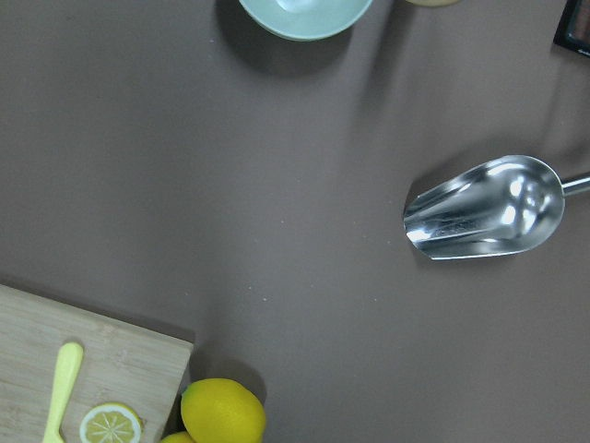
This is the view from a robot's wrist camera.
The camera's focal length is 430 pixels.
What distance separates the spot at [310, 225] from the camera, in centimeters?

About 43.8 centimeters

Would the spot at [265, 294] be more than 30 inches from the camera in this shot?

No

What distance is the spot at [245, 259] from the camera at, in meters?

About 0.436 meters

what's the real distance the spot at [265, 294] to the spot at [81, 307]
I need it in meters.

About 0.183 meters

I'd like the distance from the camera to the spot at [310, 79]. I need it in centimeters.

About 42.3 centimeters

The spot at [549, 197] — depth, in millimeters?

About 418 millimeters

